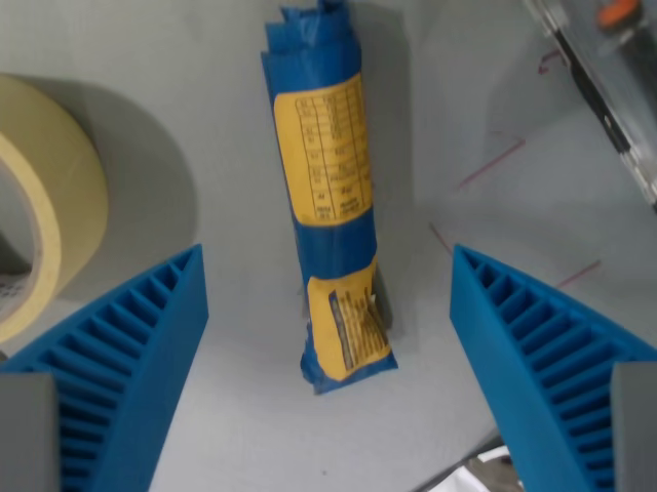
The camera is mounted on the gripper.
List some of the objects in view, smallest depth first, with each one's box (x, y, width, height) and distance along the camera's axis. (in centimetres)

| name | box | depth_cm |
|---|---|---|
| blue wrapped packet | [262, 0, 135, 394] | 20.3 |
| masking tape roll | [0, 76, 108, 266] | 21.7 |
| clear plastic case | [526, 0, 131, 207] | 22.2 |

